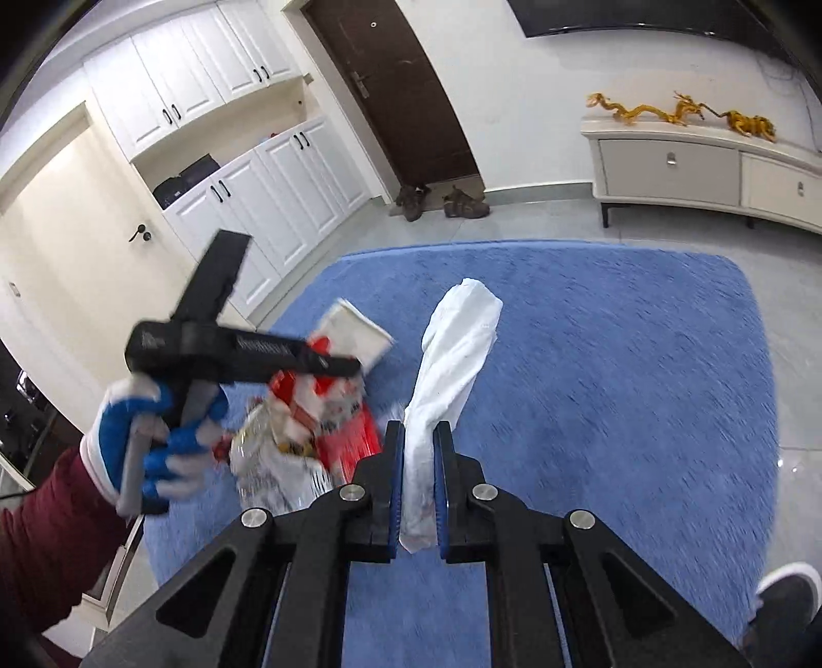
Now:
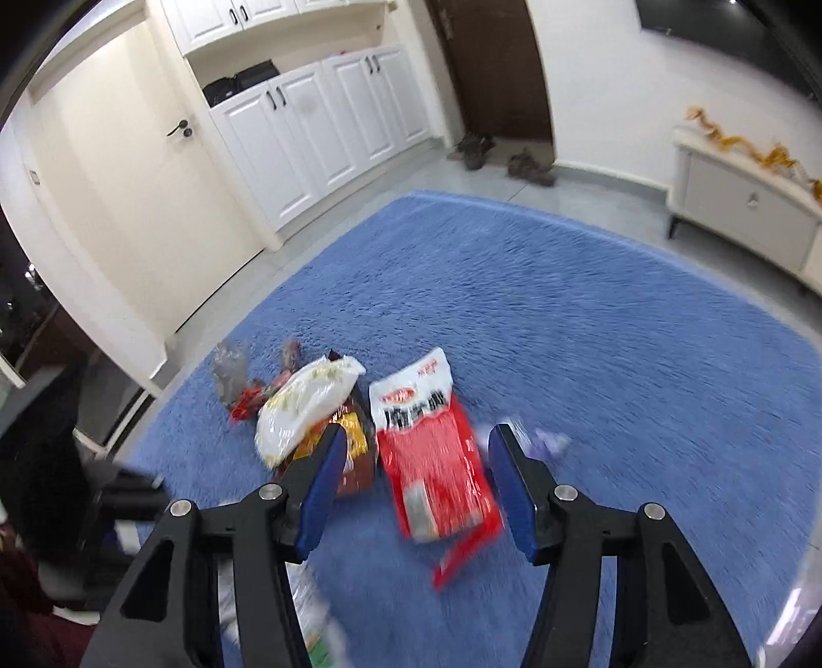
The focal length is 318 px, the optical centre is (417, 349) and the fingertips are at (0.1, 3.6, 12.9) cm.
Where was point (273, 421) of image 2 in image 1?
[241, 449]
